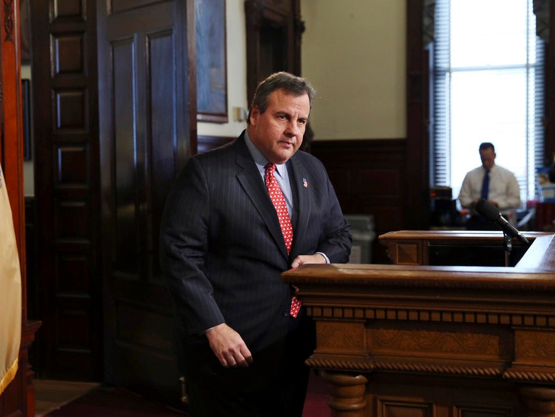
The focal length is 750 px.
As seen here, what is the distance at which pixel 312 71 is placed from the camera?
8438 millimetres

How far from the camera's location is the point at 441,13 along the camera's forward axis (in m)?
8.10

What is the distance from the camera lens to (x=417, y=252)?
8.24 feet

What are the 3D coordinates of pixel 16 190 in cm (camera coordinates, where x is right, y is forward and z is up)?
(-108, 312, 7)

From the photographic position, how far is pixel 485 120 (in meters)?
8.06

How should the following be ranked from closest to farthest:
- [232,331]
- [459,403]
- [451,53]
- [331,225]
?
[459,403], [232,331], [331,225], [451,53]

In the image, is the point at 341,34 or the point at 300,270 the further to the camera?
the point at 341,34

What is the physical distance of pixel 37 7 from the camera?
16.1 ft

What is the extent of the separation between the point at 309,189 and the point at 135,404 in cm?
260

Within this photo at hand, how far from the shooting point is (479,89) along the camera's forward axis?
26.4ft

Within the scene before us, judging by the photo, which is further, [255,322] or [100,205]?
[100,205]

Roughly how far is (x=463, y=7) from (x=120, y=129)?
15.9 feet

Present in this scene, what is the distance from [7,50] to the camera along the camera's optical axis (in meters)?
3.10

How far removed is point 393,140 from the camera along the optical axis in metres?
8.21

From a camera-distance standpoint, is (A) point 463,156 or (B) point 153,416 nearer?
(B) point 153,416

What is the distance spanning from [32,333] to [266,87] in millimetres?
1728

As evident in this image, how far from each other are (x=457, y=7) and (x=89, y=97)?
474 centimetres

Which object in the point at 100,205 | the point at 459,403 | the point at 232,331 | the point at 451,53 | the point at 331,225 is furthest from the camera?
the point at 451,53

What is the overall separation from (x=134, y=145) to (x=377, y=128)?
172 inches

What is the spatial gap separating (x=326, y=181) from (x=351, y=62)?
6.09 metres

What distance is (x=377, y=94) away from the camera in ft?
27.1

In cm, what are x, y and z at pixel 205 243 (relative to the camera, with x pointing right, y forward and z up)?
(-20, 214, -10)

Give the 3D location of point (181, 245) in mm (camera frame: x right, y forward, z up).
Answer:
(-267, 2094, -103)
